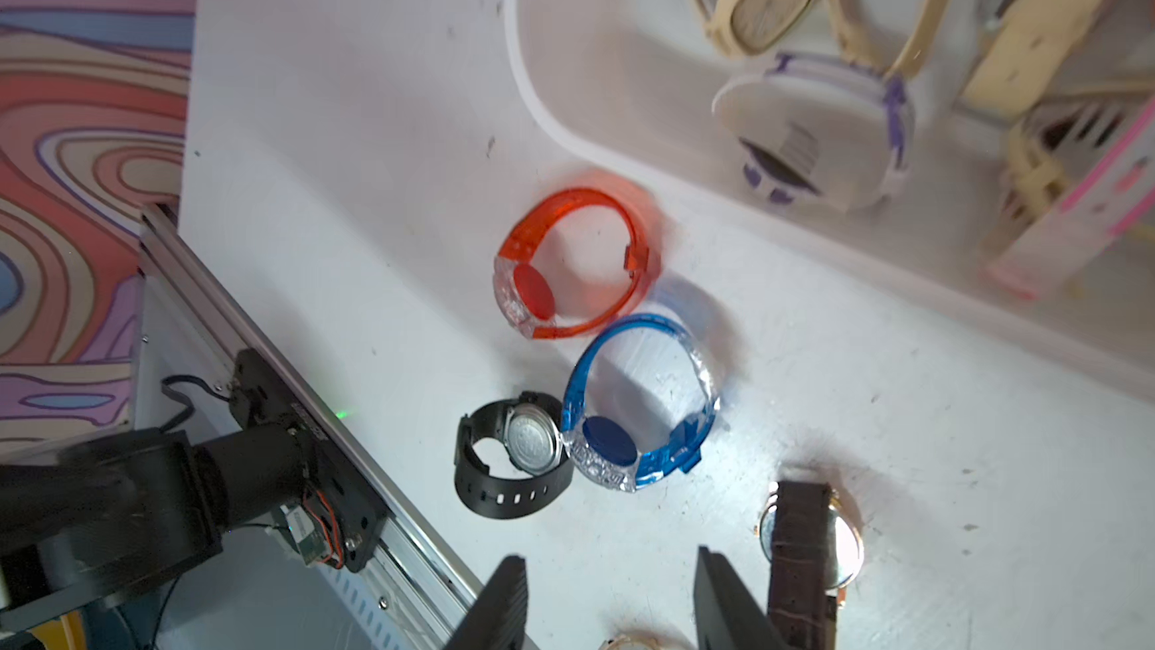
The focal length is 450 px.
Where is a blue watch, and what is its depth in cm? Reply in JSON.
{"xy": [599, 443], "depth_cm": 20.5}
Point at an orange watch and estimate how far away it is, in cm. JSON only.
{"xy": [524, 296], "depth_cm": 21.3}
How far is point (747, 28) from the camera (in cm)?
16.2
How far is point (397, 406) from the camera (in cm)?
31.2
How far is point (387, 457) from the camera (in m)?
0.325
